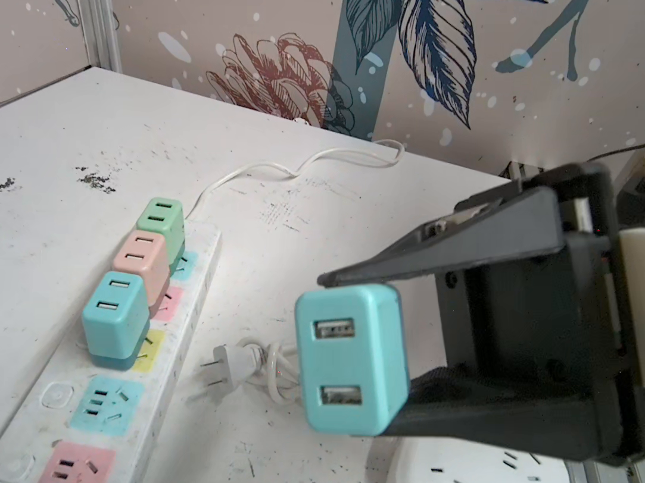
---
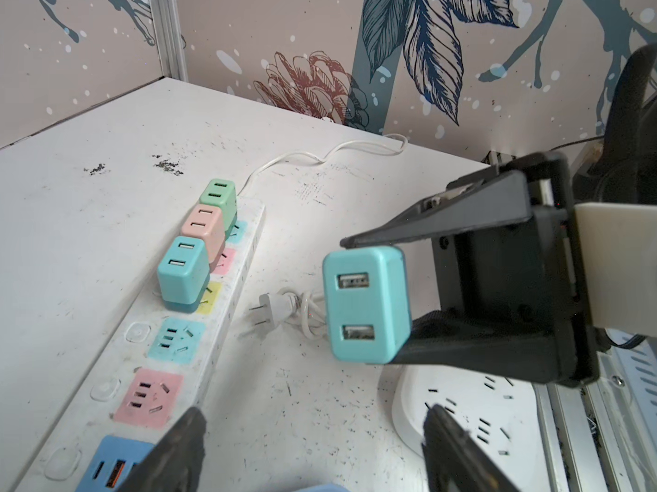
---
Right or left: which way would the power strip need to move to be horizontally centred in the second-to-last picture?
right
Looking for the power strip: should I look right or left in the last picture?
left
